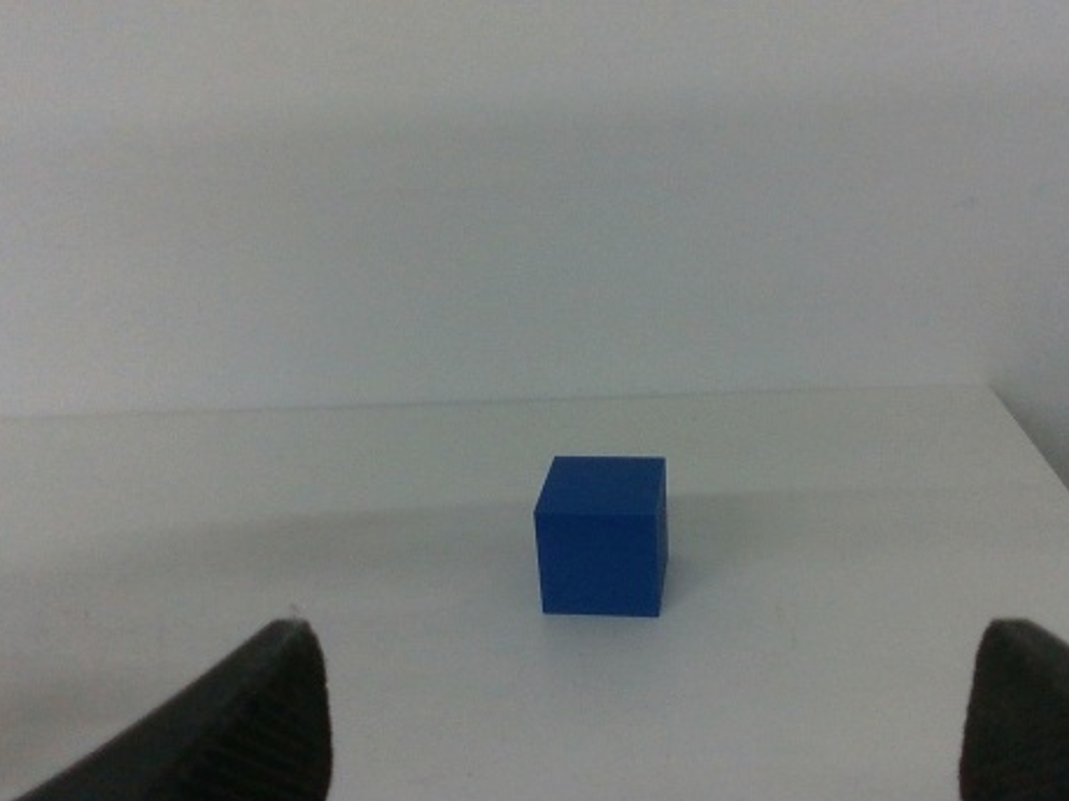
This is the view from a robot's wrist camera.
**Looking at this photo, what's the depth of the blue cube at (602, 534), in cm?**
About 42.6 cm.

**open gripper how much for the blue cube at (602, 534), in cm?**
About 5.3 cm.

